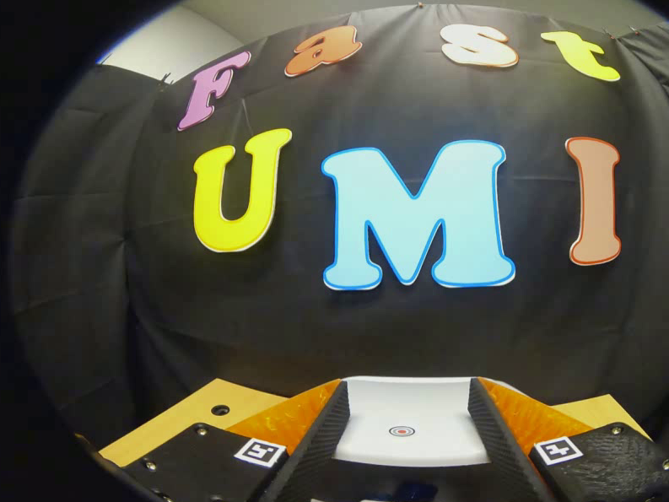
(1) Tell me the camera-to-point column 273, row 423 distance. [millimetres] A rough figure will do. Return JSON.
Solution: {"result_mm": 93}
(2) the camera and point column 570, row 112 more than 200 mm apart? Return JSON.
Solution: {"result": true}
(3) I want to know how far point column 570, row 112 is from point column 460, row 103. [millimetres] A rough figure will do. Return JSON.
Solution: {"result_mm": 244}
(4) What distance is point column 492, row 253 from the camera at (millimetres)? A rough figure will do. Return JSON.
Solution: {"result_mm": 394}
